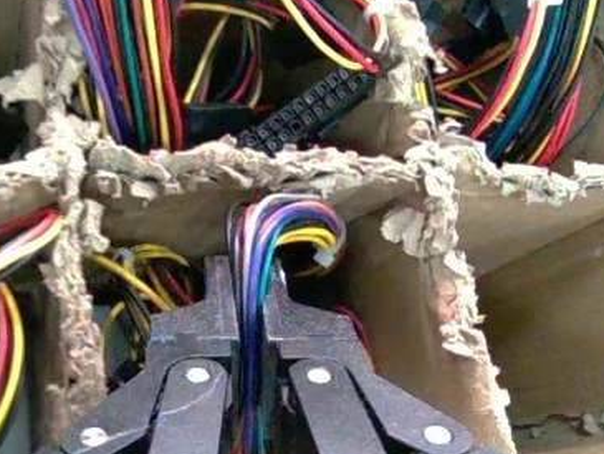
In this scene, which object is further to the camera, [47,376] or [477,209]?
[477,209]

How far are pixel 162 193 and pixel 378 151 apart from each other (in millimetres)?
67

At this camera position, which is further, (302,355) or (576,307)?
(576,307)

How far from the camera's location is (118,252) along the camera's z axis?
18.3cm

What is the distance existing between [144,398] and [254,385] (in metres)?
0.03

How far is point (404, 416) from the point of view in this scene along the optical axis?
10.5 cm

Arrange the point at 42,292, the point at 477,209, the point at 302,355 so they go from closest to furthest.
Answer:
1. the point at 302,355
2. the point at 42,292
3. the point at 477,209

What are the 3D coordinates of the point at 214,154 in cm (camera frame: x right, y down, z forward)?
(-2.1, -1.7, 17.2)

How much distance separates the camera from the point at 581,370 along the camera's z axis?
0.863 feet

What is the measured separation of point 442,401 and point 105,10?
0.13m

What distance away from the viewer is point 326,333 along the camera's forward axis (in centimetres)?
12.8

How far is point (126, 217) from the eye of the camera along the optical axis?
176mm

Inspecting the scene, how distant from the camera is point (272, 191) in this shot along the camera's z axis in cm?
18.1

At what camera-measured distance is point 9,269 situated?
0.14 m

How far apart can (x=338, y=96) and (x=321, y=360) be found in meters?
0.09

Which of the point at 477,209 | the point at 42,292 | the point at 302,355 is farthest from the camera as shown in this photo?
the point at 477,209

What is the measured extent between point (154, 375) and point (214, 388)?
0.01m

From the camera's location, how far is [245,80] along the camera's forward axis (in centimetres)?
21.5

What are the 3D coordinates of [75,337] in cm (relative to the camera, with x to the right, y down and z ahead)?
(-4.8, 2.3, 14.6)

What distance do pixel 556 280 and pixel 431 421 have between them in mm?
184

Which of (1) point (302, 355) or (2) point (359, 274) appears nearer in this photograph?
(1) point (302, 355)

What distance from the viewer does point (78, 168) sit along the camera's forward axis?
6.16 inches

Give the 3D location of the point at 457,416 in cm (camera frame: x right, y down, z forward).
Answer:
(3.8, 4.8, 18.7)
